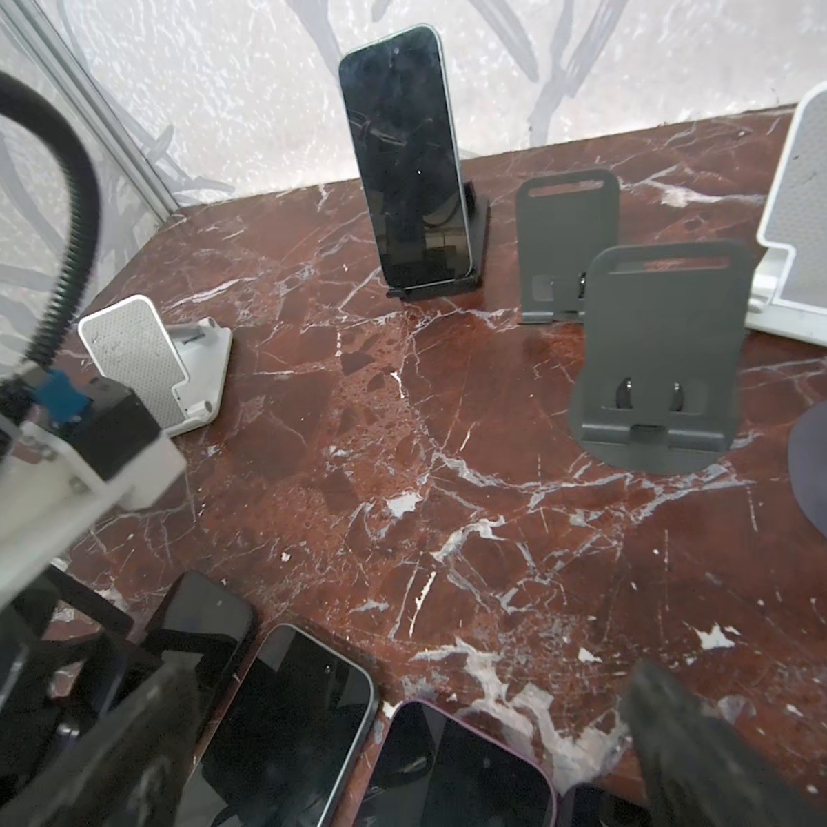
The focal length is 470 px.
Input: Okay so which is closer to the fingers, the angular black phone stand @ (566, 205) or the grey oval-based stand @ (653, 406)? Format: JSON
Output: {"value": "grey oval-based stand"}
